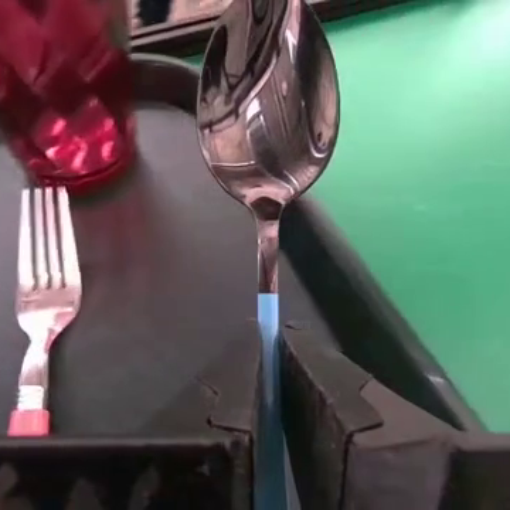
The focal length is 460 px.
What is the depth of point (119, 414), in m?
0.187
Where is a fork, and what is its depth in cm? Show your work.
Pixel: (47, 302)
Edge pixels: (16, 310), (77, 313)
Size in pixels = √((77 − 16)² + (313 − 310)²) = 61 px
True size ≈ 2.9 cm
Distance = focal length × true size ÷ size in pixels = 460 × 2.9 ÷ 61 = 21.9 cm
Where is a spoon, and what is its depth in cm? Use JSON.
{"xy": [268, 97], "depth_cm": 11.5}
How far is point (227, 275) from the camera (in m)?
0.226
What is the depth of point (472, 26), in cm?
36.3
